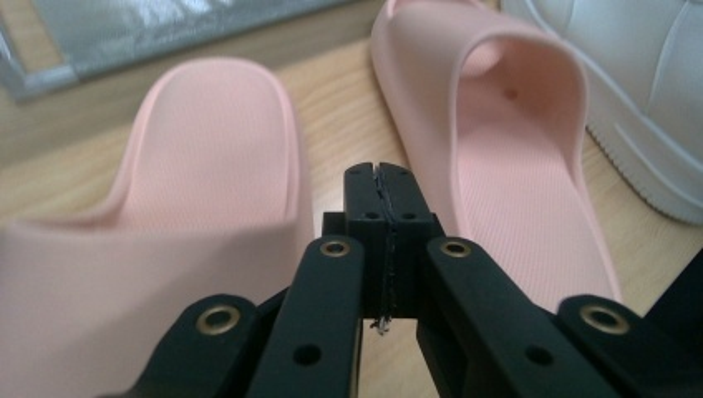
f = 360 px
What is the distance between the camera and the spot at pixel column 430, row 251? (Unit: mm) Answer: 77 mm, roughly.
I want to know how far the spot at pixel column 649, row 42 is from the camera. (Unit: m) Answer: It's 0.221 m away.
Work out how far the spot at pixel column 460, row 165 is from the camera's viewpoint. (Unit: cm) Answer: Around 19.6 cm.
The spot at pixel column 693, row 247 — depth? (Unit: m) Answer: Roughly 0.228 m.
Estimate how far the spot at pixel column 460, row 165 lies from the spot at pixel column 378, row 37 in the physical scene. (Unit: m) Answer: About 0.113 m apart.
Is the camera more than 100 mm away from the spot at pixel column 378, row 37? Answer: yes
